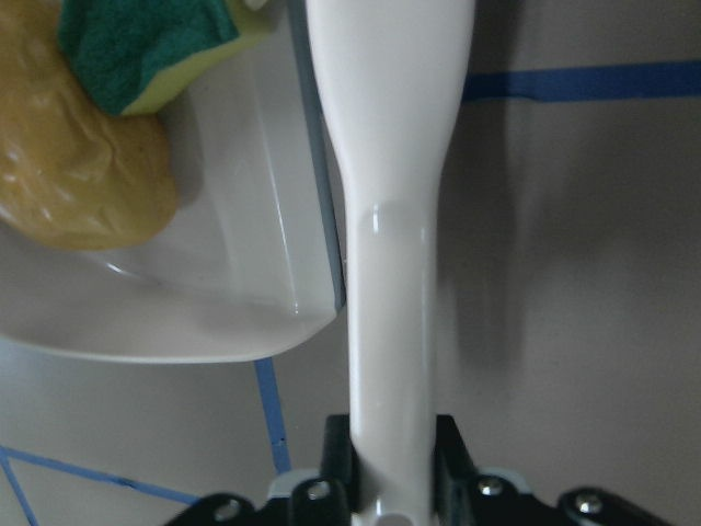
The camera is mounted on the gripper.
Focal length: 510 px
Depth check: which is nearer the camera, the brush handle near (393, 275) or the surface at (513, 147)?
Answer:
The brush handle near (393, 275)
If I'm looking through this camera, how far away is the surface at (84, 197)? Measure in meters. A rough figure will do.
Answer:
0.17 m
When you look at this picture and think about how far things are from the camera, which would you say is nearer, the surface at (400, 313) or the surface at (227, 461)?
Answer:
The surface at (400, 313)
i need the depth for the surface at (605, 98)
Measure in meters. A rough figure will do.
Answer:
0.15 m
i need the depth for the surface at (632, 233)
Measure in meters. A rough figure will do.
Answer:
0.16 m
